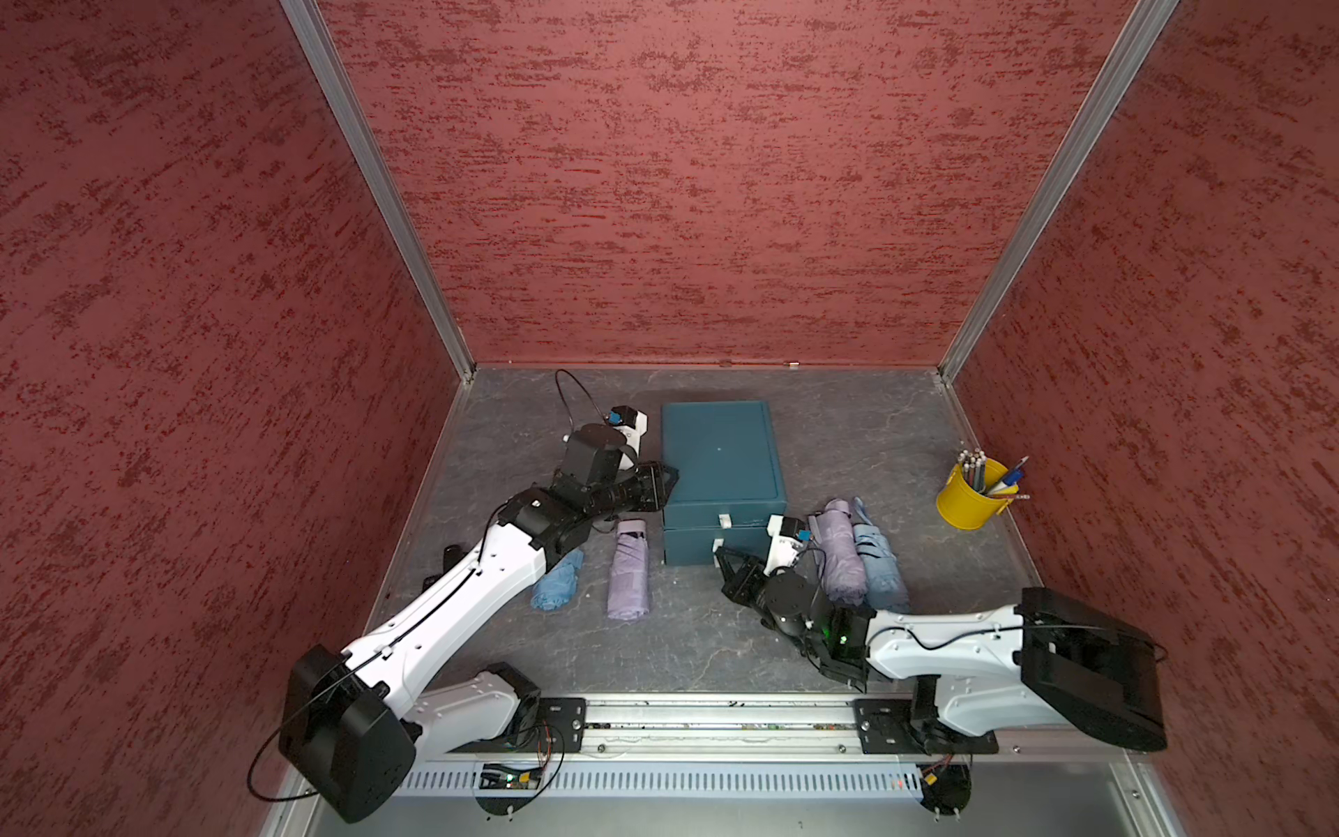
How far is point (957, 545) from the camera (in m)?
0.950
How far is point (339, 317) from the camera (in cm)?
81.9
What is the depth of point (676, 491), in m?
0.760
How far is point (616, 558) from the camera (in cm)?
90.2
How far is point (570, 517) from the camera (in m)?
0.550
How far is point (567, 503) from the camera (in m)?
0.592
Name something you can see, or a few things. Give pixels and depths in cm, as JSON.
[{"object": "yellow pen cup", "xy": [964, 506], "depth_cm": 92.1}, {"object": "pens in cup", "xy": [974, 462], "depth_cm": 85.5}]
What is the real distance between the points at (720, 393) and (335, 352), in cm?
74.8
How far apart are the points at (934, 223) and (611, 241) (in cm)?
63.3
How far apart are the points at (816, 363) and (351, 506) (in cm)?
102.7
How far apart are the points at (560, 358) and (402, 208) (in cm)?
45.3
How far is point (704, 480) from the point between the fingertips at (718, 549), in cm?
12.4
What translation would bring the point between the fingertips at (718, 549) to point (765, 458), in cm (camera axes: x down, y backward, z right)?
-14.7, 0.4, 7.4
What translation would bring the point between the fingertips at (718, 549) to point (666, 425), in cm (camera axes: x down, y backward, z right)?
-19.8, -2.9, -8.5
